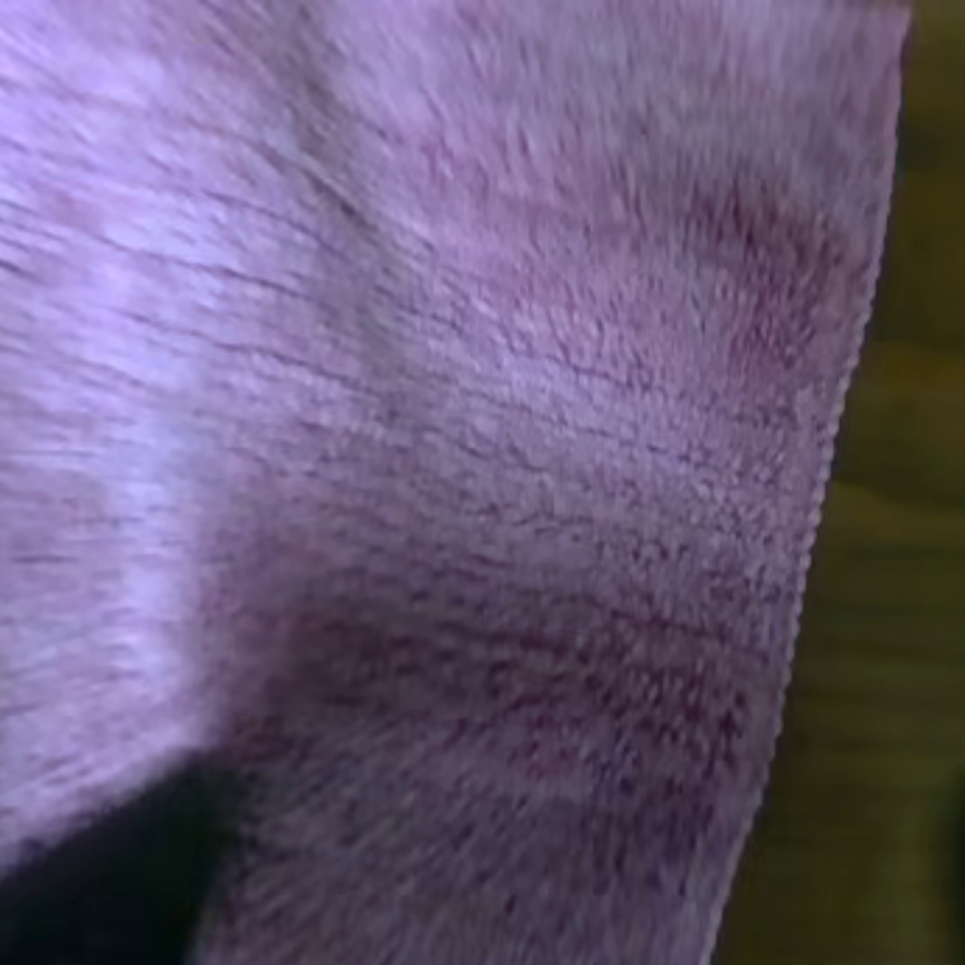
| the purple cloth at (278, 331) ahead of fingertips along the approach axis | 1.4 inches |
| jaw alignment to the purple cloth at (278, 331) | 1.5 inches to the left, then 1.7 inches up |
